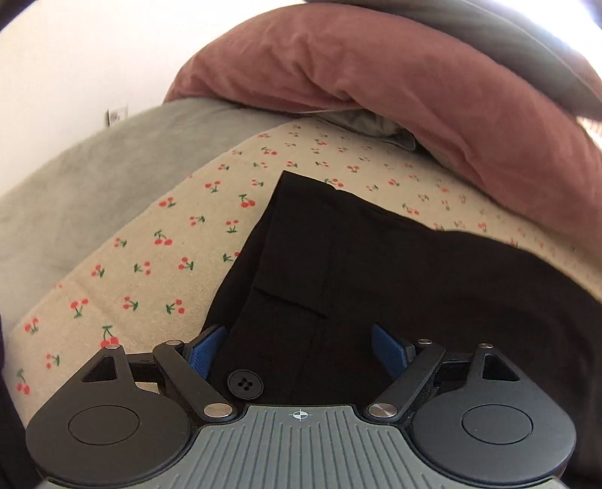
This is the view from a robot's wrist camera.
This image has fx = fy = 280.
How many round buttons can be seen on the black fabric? One button can be seen on the black fabric.
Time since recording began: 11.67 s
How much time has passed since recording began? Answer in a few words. 11.67 s
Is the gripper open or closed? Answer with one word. Open
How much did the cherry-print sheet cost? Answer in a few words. Can't tell from the photo.
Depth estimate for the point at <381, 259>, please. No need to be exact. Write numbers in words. seven inches
